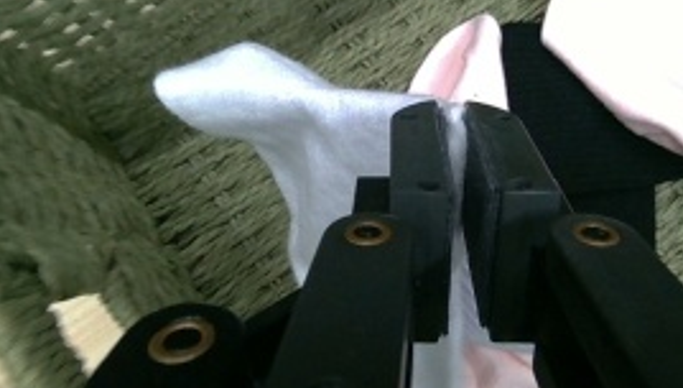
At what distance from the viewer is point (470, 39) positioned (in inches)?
8.53

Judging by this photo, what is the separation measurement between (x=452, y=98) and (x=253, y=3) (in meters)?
0.10

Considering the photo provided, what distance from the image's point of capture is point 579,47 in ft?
0.67

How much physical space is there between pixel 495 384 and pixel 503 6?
6.01 inches

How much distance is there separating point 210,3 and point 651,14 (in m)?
0.18

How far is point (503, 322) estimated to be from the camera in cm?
8.8

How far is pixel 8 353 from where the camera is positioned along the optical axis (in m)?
0.12

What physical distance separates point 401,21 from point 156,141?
0.367 feet

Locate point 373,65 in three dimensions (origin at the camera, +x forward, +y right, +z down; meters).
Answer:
(0.230, 0.014, -0.054)

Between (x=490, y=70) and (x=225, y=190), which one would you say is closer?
(x=490, y=70)

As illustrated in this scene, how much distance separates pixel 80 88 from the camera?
229 mm

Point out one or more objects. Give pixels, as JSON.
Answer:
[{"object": "sock", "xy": [294, 134]}]

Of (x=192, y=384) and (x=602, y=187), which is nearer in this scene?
(x=192, y=384)

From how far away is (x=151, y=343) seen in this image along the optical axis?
0.214ft

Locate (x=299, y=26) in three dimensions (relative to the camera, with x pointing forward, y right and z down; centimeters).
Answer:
(23.3, -1.7, -7.1)

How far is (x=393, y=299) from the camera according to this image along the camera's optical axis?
0.07m

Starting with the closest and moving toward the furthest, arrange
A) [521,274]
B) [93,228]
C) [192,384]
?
[192,384] → [521,274] → [93,228]

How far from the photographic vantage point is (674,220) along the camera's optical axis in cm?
21.4
